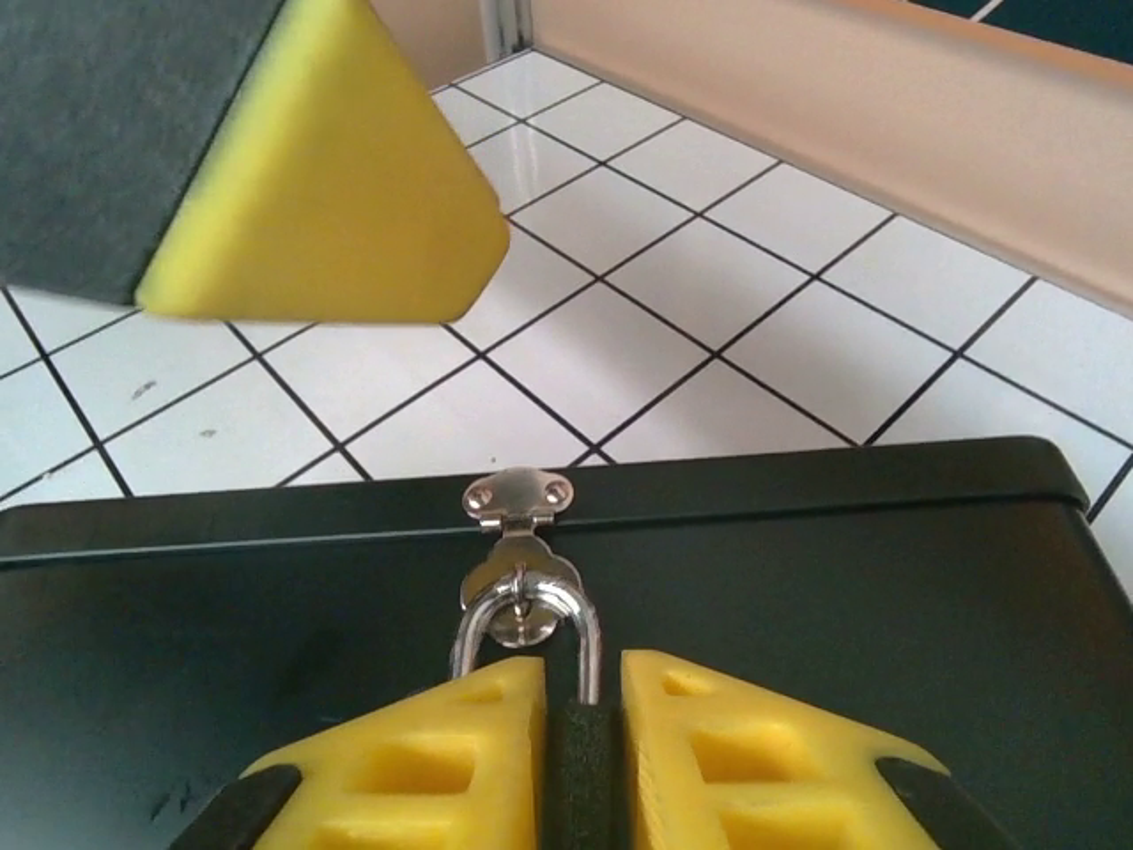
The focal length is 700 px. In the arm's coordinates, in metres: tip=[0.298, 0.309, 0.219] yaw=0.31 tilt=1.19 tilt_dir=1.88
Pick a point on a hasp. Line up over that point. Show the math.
Hasp: pixel (516, 498)
Where the gripper would land: (581, 690)
Offset right in the image ≈ -0.012 m
Offset up in the image ≈ 0.050 m
Image right, in the arm's axes = (cos(yaw), sin(yaw)) = (cos(0.31), sin(0.31)) = (0.952, 0.305)
Image up, in the arm's axes = (-sin(yaw), cos(yaw)) = (-0.305, 0.952)
Move = offset right * image right + offset up * image up = -0.012 * (0.952, 0.305) + 0.050 * (-0.305, 0.952) = (-0.027, 0.044) m
New position = tip + move = (0.298, 0.309) + (-0.027, 0.044) = (0.271, 0.353) m
Length of the move = sqrt((-0.027)^2 + 0.044^2) = 0.052 m
Lined up to begin with (within 0.02 m)? 0.052 >= 0.02, so no
